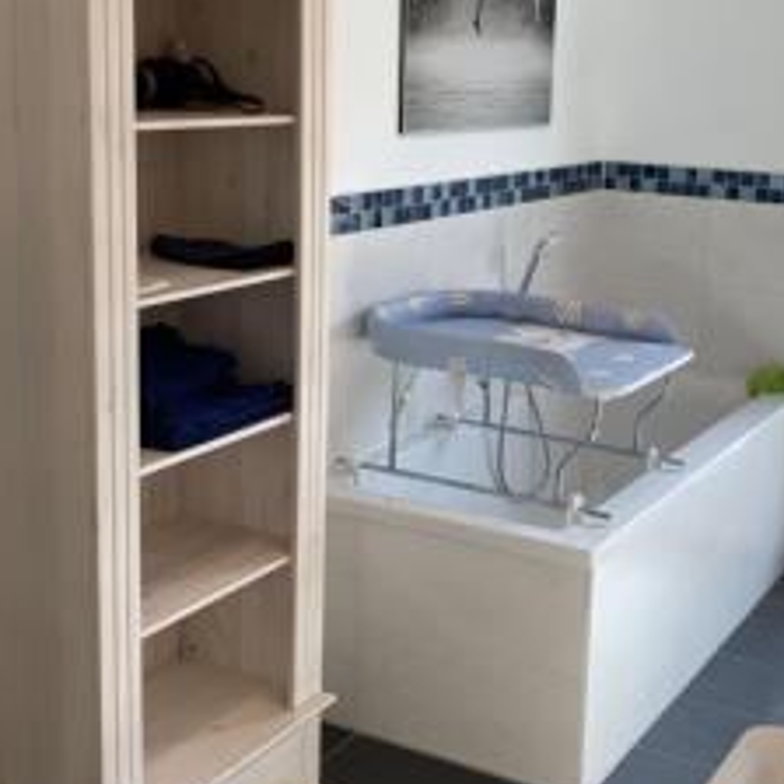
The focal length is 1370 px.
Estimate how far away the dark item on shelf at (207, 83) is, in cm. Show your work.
Edge pixels: (135, 94), (261, 99)
Physical span ~ 21.4 cm
Apparent span = sqrt((261 - 135)**2 + (99 - 94)**2) = 126 px
Distance from the camera = focal length * physical span / apparent span = 1370 * 21.4 / 126 = 232.7 cm
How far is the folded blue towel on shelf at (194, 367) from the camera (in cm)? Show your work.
Edge pixels: (140, 364), (238, 364)
Physical span ~ 16.7 cm
Apparent span = 238 - 140 = 98 px
Distance from the camera = focal length * physical span / apparent span = 1370 * 16.7 / 98 = 233.5 cm
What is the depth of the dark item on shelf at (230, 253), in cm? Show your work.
Edge pixels: (149, 250), (294, 257)
Physical span ~ 24.8 cm
Apparent span = sqrt((294 - 149)**2 + (257 - 250)**2) = 145 px
Distance from the camera = focal length * physical span / apparent span = 1370 * 24.8 / 145 = 234.3 cm
